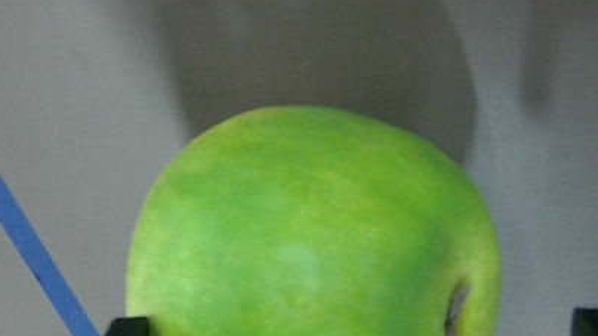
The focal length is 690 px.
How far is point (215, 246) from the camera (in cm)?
13.8
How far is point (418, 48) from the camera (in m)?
0.175
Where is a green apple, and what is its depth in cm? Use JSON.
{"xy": [316, 268], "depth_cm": 13.4}
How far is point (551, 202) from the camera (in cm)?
19.1
